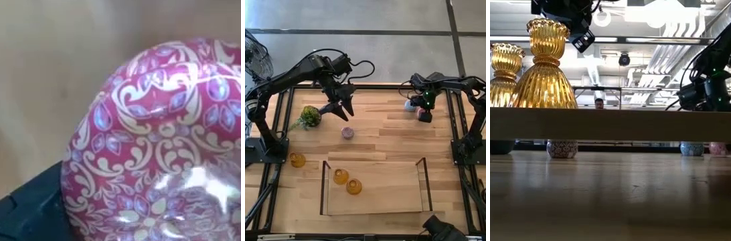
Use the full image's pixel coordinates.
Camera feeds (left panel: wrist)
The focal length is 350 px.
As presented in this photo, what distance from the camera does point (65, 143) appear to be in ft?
0.466

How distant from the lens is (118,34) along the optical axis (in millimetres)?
112

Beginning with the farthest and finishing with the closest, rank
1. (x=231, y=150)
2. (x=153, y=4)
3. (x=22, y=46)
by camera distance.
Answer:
(x=22, y=46) → (x=153, y=4) → (x=231, y=150)

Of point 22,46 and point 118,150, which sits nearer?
point 118,150

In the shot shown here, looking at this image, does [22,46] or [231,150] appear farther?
[22,46]

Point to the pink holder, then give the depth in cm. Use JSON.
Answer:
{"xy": [204, 169], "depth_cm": 7.7}

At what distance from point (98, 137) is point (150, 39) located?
0.046 m

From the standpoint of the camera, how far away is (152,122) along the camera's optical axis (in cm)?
7.6

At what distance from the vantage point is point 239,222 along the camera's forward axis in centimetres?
8.0

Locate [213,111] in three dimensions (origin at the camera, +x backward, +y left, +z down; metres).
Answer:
(-0.072, -0.020, -0.002)

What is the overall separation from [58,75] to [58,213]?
61 millimetres

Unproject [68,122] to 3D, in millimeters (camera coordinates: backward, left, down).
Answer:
(-136, 19, 1)

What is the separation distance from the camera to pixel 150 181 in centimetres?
8.0

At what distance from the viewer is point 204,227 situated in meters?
0.083

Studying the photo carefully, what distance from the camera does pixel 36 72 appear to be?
0.422 feet

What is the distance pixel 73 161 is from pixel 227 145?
0.035 m

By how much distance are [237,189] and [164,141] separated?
2.0 cm

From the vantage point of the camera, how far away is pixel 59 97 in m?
0.131
